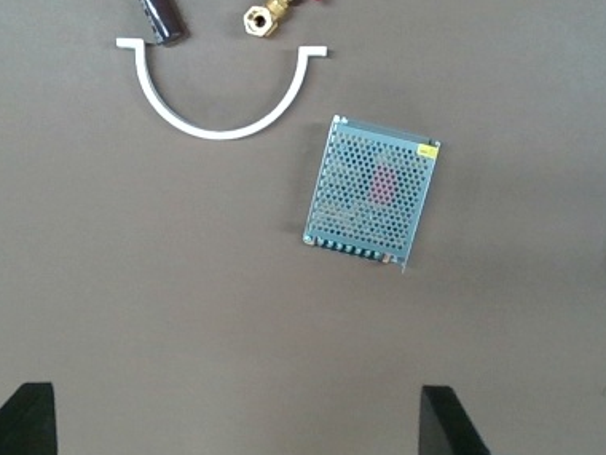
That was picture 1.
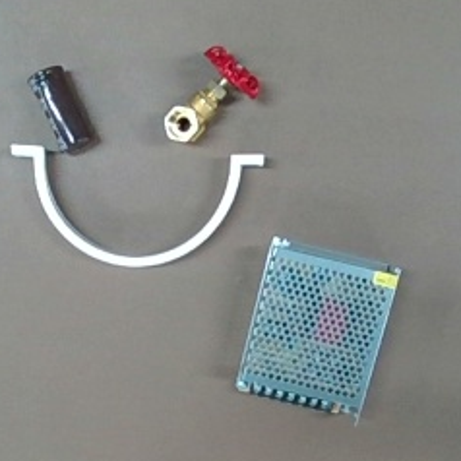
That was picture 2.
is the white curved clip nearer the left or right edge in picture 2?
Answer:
left
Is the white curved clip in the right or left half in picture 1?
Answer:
left
